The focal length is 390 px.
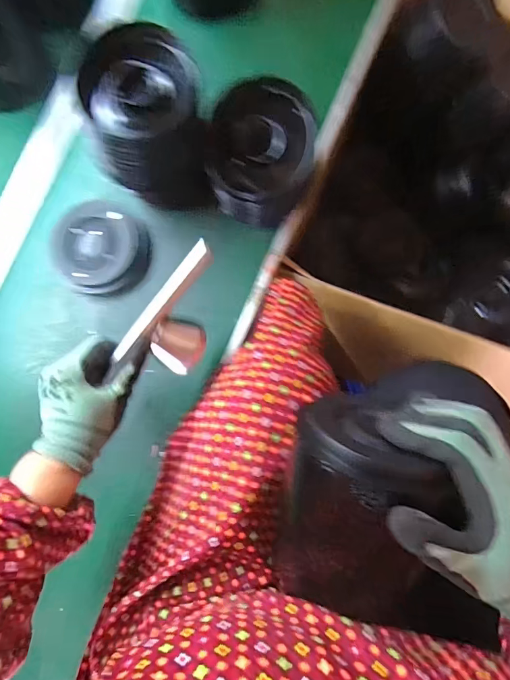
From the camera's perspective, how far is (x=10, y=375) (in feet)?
1.743

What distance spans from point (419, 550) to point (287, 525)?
0.359 feet

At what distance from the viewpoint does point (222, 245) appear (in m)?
0.523

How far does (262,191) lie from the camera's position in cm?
45.9

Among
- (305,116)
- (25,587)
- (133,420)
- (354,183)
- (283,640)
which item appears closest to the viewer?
(283,640)

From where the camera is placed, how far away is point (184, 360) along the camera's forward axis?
0.415 m

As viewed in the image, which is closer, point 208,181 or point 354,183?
point 208,181

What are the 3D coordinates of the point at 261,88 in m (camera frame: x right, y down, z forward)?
(0.007, -0.265, 0.413)

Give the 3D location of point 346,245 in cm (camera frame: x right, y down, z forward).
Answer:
(17.7, -18.3, 75.9)

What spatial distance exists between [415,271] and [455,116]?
26.5cm

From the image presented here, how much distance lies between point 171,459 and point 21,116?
0.532 m

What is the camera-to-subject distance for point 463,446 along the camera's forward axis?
0.254 meters

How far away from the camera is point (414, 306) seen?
801 mm

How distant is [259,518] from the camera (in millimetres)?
351

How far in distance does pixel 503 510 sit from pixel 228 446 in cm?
21.9

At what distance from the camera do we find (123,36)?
1.221 feet

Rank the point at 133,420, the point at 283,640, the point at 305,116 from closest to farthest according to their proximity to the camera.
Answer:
1. the point at 283,640
2. the point at 305,116
3. the point at 133,420

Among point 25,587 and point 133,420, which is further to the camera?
point 133,420

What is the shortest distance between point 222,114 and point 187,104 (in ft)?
0.123

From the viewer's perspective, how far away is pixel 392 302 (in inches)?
31.68

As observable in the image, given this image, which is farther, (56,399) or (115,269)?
(115,269)

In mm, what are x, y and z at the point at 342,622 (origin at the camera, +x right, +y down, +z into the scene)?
(57, 184, 256)

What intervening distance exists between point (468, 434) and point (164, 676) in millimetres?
229
